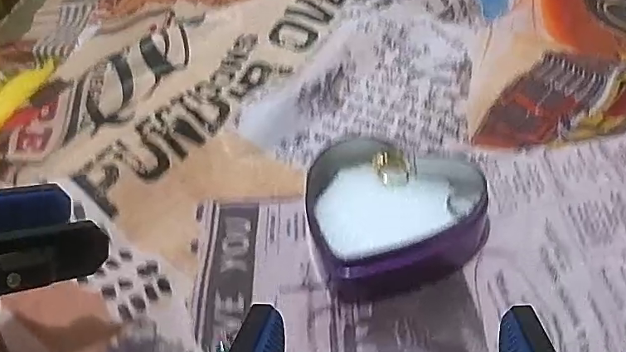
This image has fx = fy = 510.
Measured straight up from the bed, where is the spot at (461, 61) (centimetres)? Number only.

1.8

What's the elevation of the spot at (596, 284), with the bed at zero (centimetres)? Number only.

0.0

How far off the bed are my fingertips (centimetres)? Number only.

8.4

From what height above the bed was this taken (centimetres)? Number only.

19.8

